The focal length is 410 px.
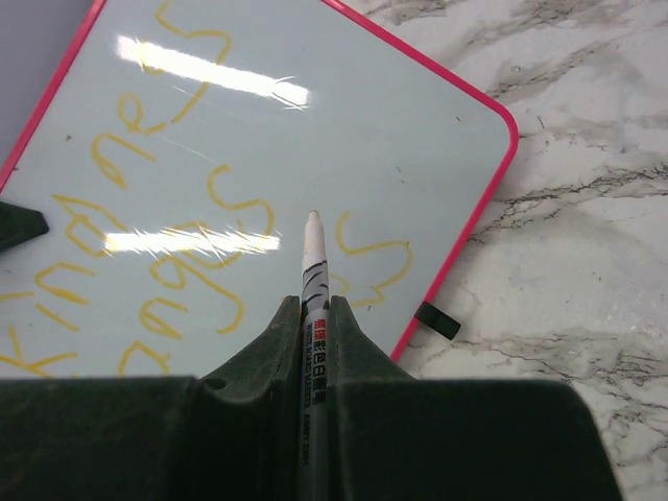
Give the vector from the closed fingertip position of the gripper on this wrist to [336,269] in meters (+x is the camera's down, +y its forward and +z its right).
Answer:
(-0.009, 0.107, 0.006)

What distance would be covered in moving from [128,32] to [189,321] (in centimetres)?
18.2

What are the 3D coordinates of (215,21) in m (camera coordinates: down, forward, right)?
(-0.143, 0.250, -0.075)

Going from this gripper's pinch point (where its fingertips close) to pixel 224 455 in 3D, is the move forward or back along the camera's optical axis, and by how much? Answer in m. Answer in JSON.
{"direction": "back", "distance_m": 0.099}

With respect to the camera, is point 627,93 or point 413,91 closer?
point 413,91

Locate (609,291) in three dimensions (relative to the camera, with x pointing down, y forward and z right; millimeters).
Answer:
(24, 251, 168)

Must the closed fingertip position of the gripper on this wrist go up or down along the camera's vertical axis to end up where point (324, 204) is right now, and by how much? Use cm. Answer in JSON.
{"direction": "up", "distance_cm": 4.9}

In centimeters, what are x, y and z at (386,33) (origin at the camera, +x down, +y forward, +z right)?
(-13.4, 24.9, 3.1)

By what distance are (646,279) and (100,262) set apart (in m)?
0.328

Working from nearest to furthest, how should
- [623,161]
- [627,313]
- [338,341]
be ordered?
1. [338,341]
2. [627,313]
3. [623,161]

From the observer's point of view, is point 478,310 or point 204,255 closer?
point 204,255

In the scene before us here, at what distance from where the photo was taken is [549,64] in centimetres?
30.4

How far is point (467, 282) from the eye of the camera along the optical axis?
292mm

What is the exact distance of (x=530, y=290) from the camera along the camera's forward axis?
271 mm

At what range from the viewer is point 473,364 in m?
0.277

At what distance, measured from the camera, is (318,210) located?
0.826 ft

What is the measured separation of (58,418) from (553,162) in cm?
31.6

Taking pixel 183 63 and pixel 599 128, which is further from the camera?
pixel 599 128

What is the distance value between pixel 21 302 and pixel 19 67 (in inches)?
23.99

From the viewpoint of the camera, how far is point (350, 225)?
25.4cm

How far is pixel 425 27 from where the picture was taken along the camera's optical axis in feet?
1.195

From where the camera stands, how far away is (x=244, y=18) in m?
0.250

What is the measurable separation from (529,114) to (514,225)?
0.087m

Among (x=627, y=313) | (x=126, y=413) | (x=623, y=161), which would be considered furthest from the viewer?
(x=623, y=161)

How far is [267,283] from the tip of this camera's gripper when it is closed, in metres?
0.105

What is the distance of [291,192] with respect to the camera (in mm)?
250
